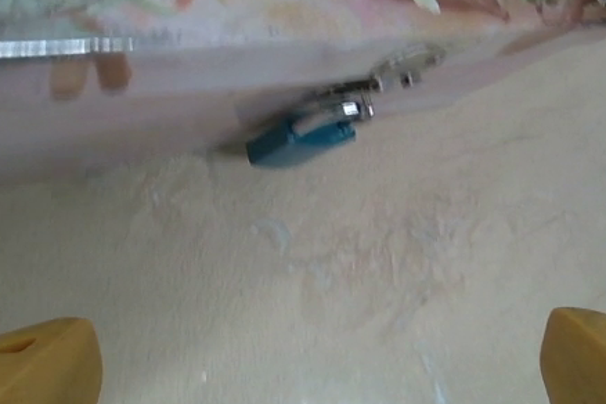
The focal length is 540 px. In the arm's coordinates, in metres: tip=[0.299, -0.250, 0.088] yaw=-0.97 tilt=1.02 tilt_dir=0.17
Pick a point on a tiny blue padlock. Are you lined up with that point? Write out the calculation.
Tiny blue padlock: pixel (318, 129)
Going straight down, the gripper lands at: (168, 352)
Offset right in the picture ≈ 0.020 m
Offset up in the picture ≈ 0.055 m
Picture right, in the arm's axes = (cos(yaw), sin(yaw)) = (cos(-0.97), sin(-0.97)) = (0.565, -0.825)
Picture up, in the arm's axes = (-sin(yaw), cos(yaw)) = (0.825, 0.565)
Move = offset right × picture right + offset up × picture up = 0.020 × (0.565, -0.825) + 0.055 × (0.825, 0.565) = (0.057, 0.015) m
New position = tip + move = (0.299, -0.250) + (0.057, 0.015) = (0.356, -0.235) m
Distance to move = √(0.057² + 0.015²) = 0.059 m
Lined up (within 0.02 m)? 0.059 ≥ 0.02, so no
